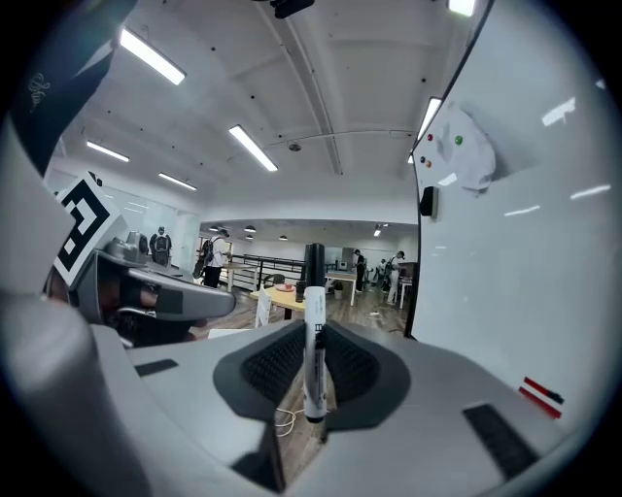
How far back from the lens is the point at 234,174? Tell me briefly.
From the lens, the point at 234,174 is about 3.73 m away.
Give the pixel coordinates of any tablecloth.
The camera can't see the tablecloth from here.
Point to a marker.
314,345
